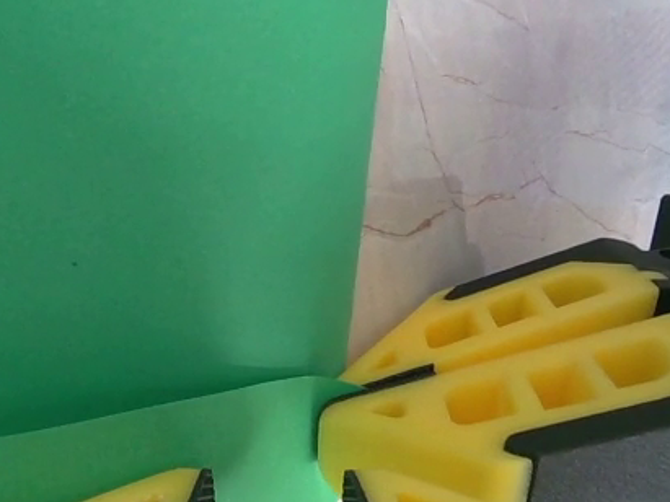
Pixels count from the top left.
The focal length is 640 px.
### i need the depth for the paper located at column 69, row 145
roughly 8 centimetres

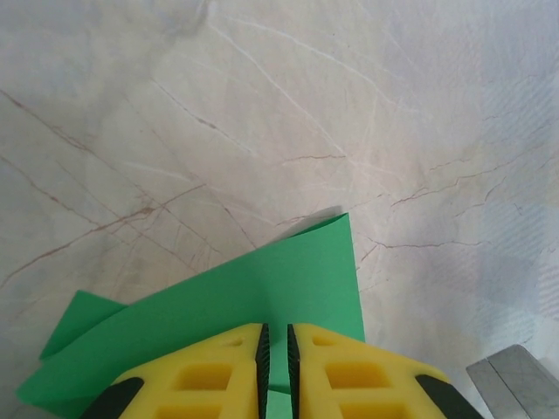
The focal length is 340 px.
### i need the depth for the spot at column 414, row 89
roughly 13 centimetres

